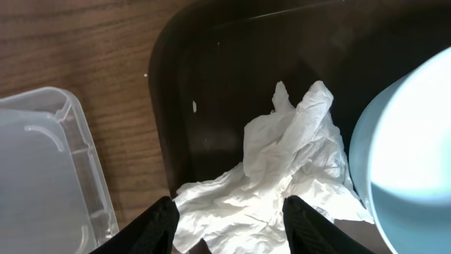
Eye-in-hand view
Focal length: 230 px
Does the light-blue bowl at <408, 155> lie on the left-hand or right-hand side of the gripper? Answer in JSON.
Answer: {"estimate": "right"}
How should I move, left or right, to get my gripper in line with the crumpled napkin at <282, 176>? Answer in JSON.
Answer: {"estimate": "right"}
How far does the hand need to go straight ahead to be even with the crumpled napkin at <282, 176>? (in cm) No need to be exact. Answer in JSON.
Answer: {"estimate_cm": 3}
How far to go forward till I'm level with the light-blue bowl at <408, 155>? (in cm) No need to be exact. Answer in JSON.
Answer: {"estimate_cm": 5}
